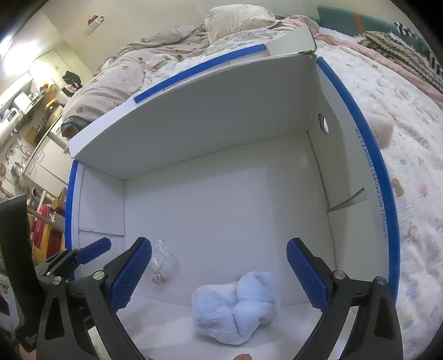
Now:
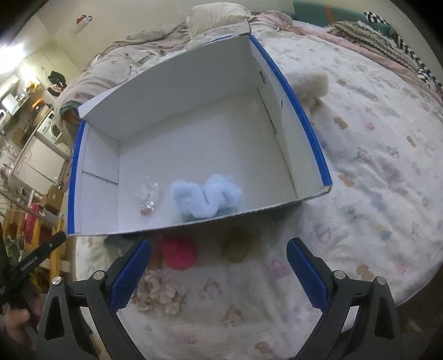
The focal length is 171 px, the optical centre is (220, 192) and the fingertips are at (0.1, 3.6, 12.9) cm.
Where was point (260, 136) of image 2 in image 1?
[311, 208]
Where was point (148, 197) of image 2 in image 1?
[161, 266]
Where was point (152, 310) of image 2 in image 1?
out of view
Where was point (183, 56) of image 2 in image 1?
[216, 76]
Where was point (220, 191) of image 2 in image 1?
[256, 317]
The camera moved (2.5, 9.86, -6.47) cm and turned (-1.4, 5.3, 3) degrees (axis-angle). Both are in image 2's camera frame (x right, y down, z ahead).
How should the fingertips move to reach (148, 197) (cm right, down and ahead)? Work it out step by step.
Match in image 1: (161, 266)
Lens distortion: too large to triangulate
Depth by eye ≈ 28.2 cm
Right of the camera ≈ -12.6 cm
Down from the camera ≈ 0.9 cm
Offset = (right, down, depth) - fingertips = (-12.6, 0.9, 28.2) - (0.1, 3.6, 12.9) = (-12.7, -2.7, 15.3) cm
Would closing now pinch that exact spot? no
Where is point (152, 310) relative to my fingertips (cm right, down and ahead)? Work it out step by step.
Match in image 1: out of view, so can't triangulate
Depth by eye ≈ 19.7 cm
Right of the camera ≈ -10.2 cm
Down from the camera ≈ 17.9 cm
Offset = (right, down, depth) - fingertips = (-10.2, 17.9, 19.7) - (0.1, 3.6, 12.9) = (-10.3, 14.3, 6.8) cm
Would closing now pinch that exact spot? no
